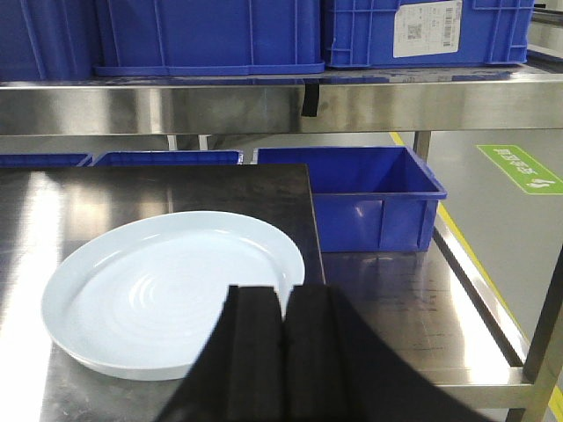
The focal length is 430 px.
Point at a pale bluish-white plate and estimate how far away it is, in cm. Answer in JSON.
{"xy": [132, 303], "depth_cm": 29.8}
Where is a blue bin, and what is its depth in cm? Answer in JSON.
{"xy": [354, 202], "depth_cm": 111.0}
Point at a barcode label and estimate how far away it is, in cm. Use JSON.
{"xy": [427, 26], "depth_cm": 62.9}
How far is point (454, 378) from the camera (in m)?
0.785
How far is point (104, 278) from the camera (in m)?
0.325
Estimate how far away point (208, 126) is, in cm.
50.5
